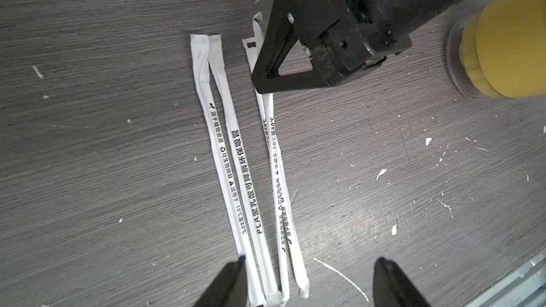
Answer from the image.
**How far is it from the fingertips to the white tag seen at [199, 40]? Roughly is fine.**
20 centimeters

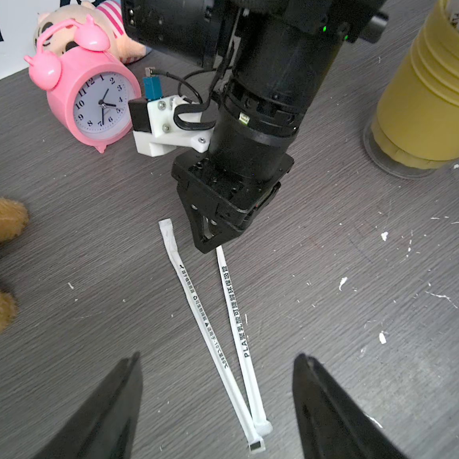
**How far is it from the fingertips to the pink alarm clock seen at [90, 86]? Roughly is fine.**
32 centimeters

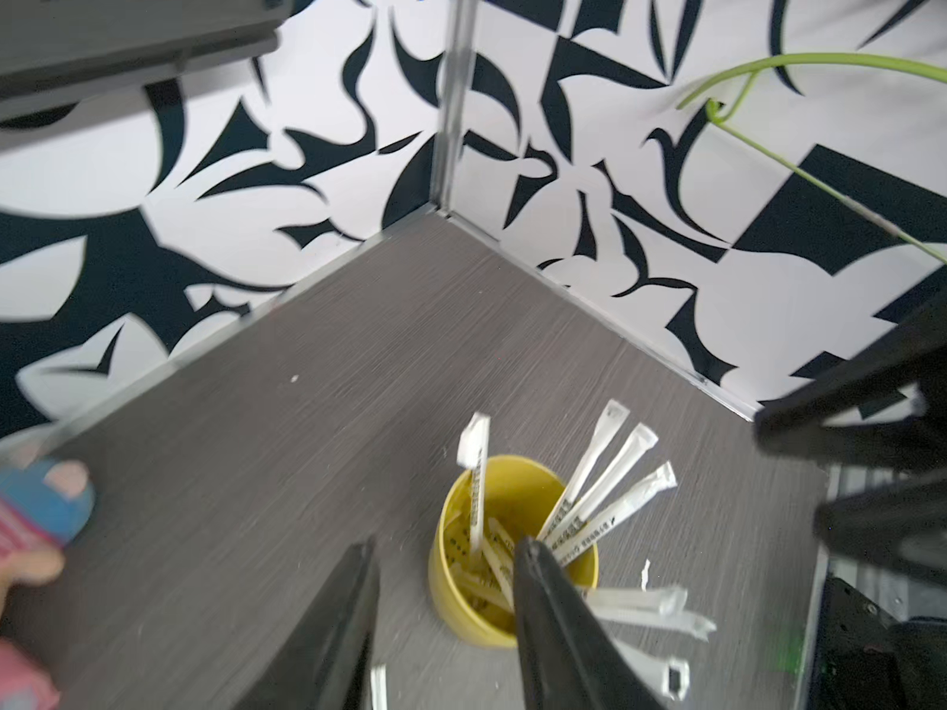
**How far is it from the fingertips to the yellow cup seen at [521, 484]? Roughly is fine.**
25 centimeters

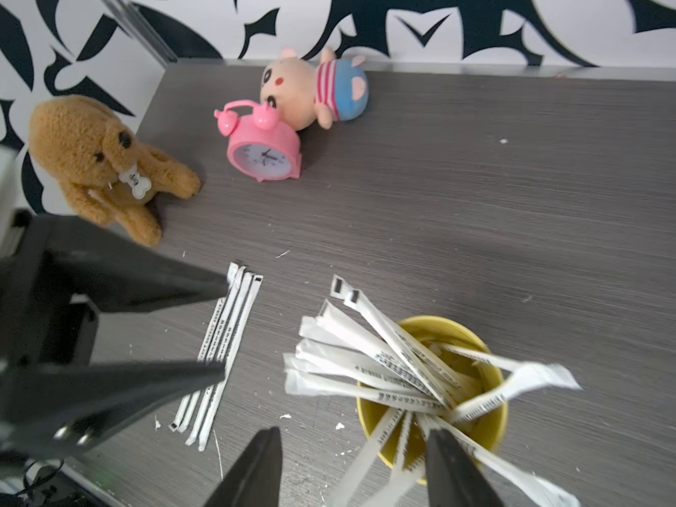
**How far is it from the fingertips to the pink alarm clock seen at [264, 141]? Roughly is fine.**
44 centimeters

